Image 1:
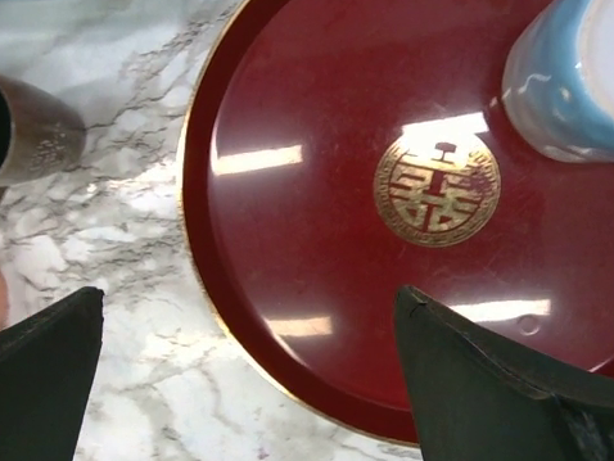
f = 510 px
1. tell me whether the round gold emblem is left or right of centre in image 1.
right
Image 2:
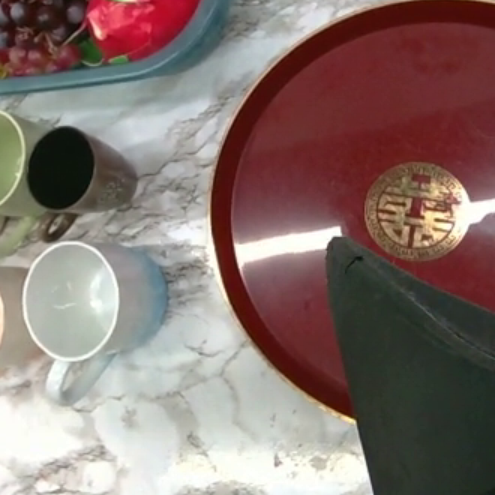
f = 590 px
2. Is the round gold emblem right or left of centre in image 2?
right
